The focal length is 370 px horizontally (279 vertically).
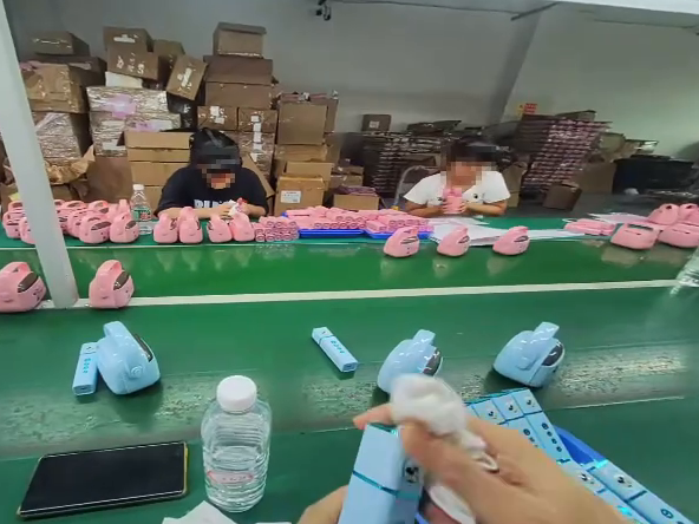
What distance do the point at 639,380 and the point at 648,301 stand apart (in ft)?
2.554

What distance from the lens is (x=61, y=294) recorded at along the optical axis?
64.5 centimetres

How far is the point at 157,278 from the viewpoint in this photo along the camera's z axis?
4.163 ft

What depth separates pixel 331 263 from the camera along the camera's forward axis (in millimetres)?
1471

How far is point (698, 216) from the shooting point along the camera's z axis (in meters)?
2.307

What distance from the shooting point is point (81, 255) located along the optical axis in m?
1.095

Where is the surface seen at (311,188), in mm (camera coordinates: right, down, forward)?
(-399, -962, 3589)

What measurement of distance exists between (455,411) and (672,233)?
2137 millimetres

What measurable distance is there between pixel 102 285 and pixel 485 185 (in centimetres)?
184.7

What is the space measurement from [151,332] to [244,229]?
23.63 inches

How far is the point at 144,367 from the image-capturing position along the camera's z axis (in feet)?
1.588

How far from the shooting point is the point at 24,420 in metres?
0.419

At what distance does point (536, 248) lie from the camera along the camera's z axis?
63.77 inches

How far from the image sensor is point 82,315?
2.292ft

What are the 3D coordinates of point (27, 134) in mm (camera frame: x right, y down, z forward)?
(-514, -274, 478)

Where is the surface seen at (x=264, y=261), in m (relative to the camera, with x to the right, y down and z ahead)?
(-0.325, -0.005, 1.334)

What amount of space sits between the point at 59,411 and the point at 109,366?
0.355ft

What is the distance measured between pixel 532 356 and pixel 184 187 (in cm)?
138.1
